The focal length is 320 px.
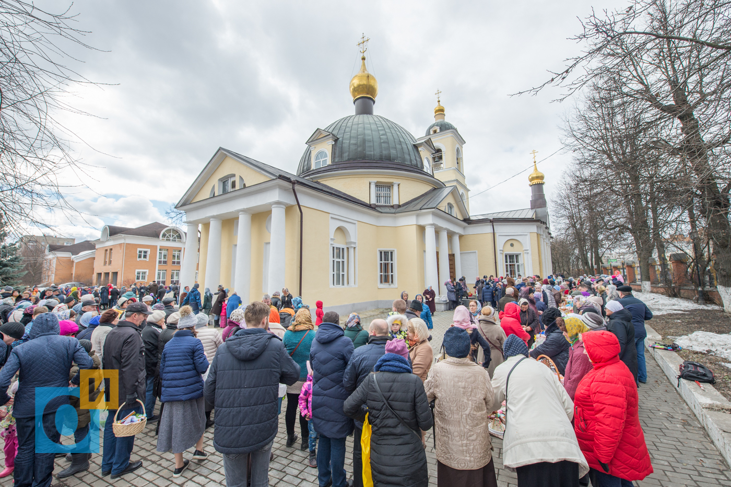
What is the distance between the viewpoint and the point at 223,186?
49.7 feet

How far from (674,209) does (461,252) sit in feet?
51.8

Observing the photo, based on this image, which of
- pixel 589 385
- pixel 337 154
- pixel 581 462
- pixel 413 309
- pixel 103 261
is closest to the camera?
pixel 581 462

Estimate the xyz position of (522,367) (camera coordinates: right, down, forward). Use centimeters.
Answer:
(120, 95, 243)

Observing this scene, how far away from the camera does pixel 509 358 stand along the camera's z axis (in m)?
2.67

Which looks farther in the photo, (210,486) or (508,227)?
(508,227)

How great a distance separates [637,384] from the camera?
19.5 ft

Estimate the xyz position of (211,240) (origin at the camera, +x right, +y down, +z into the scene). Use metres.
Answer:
(-7.05, -0.16, 14.47)

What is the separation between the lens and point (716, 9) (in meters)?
4.39

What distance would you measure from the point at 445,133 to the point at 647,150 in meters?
20.1

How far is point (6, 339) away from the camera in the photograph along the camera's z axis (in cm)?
371

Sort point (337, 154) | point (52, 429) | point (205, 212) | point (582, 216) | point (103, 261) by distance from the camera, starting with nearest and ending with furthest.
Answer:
1. point (52, 429)
2. point (205, 212)
3. point (337, 154)
4. point (582, 216)
5. point (103, 261)

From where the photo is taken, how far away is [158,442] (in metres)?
3.51

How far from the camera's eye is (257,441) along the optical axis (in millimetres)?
2742

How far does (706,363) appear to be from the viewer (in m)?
6.03

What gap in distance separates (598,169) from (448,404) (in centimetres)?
1207

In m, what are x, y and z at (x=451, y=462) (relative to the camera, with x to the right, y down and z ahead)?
(0.69, 1.76, 2.54)

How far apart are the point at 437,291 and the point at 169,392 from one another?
51.0 ft

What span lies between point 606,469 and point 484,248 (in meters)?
21.2

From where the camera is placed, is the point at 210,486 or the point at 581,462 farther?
the point at 210,486

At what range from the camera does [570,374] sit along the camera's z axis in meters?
3.45

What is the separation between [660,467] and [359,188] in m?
16.2

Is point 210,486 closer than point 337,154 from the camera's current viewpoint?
Yes
